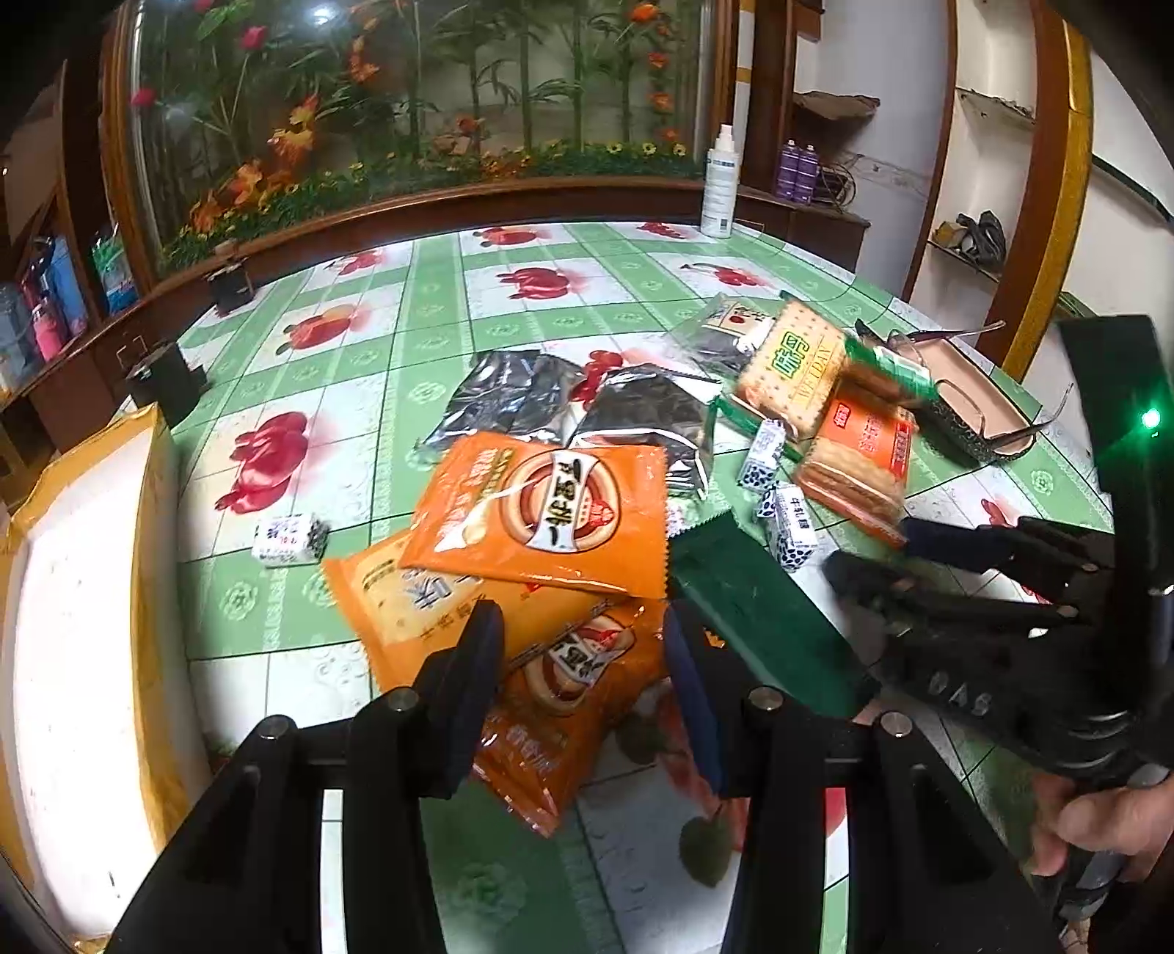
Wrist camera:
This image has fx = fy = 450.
What depth does the camera see the white bottle at (723, 164) at?
A. 18 cm
B. 29 cm
C. 74 cm
D. 47 cm

D.

Need the closer of the lowest orange bag at (552, 713) and the orange cracker pack at (507, 508) to the camera.
A. the lowest orange bag
B. the orange cracker pack

A.

Estimate the actual length of the orange cracker pack at (507, 508).
A. 9 cm
B. 12 cm

A.

